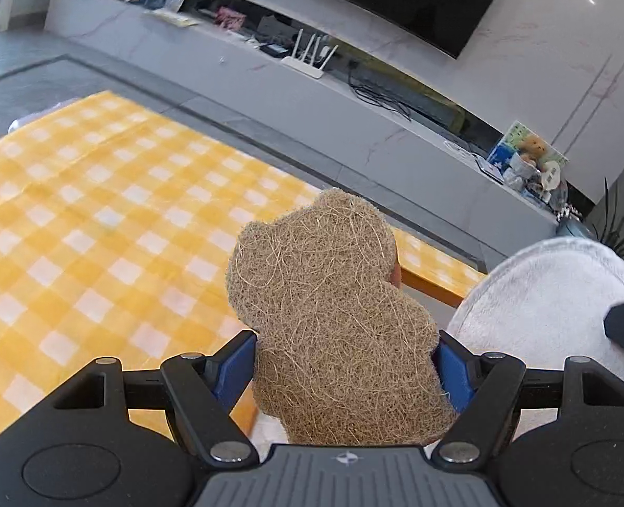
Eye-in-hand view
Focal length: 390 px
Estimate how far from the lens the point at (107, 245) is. About 35.8 cm.
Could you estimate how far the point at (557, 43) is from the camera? About 136.8 cm.
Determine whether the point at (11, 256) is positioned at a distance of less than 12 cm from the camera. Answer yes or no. No.
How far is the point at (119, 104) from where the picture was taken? About 56.8 cm.
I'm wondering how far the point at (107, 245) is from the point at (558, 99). About 196.1 cm.
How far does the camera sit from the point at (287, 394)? About 12.6 cm.
